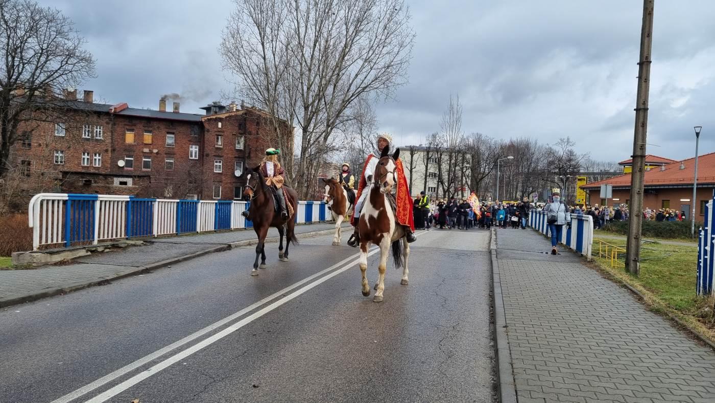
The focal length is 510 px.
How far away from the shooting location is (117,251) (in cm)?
1199

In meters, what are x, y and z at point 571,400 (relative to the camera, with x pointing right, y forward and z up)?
(1.68, 4.00, -1.56)

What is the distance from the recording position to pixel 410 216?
8555mm

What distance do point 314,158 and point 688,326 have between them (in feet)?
98.0

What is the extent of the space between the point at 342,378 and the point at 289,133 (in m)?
31.0

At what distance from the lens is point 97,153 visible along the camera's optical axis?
6106cm

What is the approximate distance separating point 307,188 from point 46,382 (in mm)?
32127

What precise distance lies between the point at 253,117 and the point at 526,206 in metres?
38.6

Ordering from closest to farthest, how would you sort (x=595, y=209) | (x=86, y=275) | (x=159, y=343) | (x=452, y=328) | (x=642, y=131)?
(x=159, y=343)
(x=452, y=328)
(x=86, y=275)
(x=642, y=131)
(x=595, y=209)

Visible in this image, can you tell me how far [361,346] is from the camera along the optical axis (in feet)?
17.8

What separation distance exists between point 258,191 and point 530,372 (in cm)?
710

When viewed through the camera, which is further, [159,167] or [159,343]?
[159,167]

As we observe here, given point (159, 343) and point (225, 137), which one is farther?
point (225, 137)

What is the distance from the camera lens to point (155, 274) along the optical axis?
9734mm

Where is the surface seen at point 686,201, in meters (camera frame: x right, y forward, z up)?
(28.13, 43.47, -0.02)

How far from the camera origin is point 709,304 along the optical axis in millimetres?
7172

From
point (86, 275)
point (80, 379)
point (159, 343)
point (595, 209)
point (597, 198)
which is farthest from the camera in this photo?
point (597, 198)

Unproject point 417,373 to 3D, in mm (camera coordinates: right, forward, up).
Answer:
(553, 4684, -1582)

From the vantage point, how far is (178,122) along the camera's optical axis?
64.0 m

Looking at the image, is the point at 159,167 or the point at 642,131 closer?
the point at 642,131

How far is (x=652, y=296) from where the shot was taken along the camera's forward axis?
27.7 feet

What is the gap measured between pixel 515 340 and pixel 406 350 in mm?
1264

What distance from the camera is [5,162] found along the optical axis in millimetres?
28531
